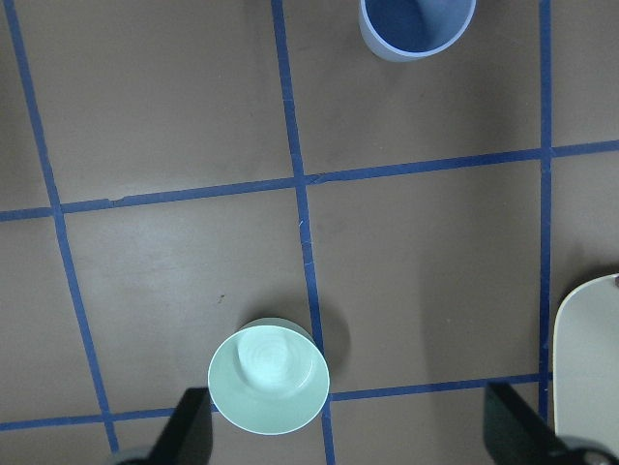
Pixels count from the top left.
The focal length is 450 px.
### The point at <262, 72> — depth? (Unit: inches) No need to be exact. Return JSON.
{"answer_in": 16}

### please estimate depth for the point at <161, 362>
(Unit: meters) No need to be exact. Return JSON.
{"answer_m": 0.49}

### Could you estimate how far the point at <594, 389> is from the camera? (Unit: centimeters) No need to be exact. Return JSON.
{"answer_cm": 48}

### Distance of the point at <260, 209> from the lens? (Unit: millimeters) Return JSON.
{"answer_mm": 446}

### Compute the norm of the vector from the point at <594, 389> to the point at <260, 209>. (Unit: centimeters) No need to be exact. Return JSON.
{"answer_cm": 40}

